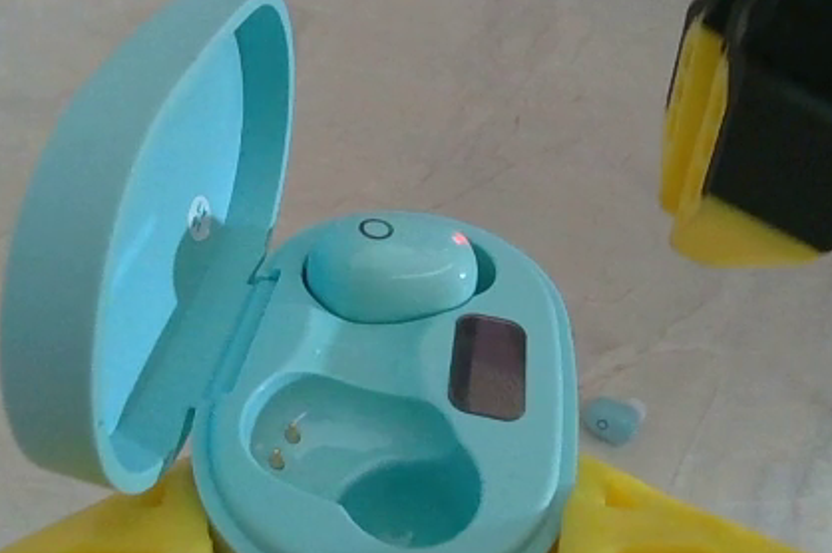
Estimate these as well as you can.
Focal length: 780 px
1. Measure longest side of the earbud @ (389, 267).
From one end to the other, the earbud @ (389, 267) is roughly 0.02 m.
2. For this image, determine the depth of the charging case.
From the lens, the charging case is about 0.08 m away.
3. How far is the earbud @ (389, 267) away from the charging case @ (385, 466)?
The vector from the earbud @ (389, 267) to the charging case @ (385, 466) has a length of 0.02 m.
